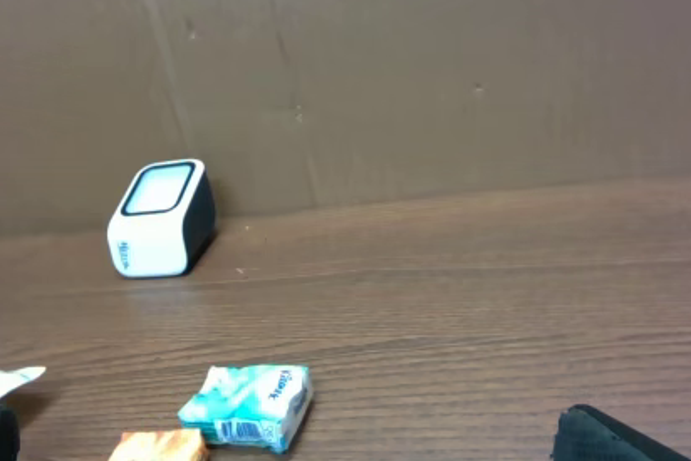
<question>How wide do my fingers need to spread to hold the teal packet near 247,406 in inches? No need to be exact.</question>
<answer>2 inches</answer>
<question>Check the length of the teal packet near 247,406. Report lengths in inches. No need to be exact.</question>
<answer>3 inches</answer>
<question>What distance is the teal packet near 247,406 from the camera at in inches? No need to be exact.</question>
<answer>13 inches</answer>
